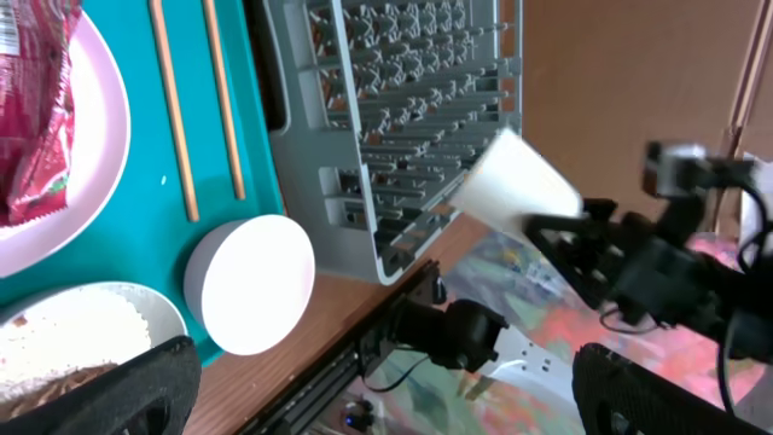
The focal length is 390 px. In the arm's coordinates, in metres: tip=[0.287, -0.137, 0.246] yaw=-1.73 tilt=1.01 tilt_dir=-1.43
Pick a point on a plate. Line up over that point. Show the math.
Plate: pixel (30, 241)
Spot straight below the gripper: (36, 224)
Gap right in the image ~ -0.005 m
Gap up in the image ~ -0.009 m
Image right, in the arm's axes = (cos(yaw), sin(yaw)) = (cos(-1.73), sin(-1.73)) = (-0.159, -0.987)
Image up, in the arm's axes = (-sin(yaw), cos(yaw)) = (0.987, -0.159)
Move = gap right * image right + gap up * image up = -0.005 * (-0.159, -0.987) + (-0.009) * (0.987, -0.159) = (-0.008, 0.006) m
Goal = tip + move = (0.287, -0.137) + (-0.008, 0.006) = (0.279, -0.131) m
Length of the move = sqrt((-0.008)**2 + 0.006**2) = 0.010 m
Already lined up (within 0.02 m)? 0.010 < 0.02, so yes
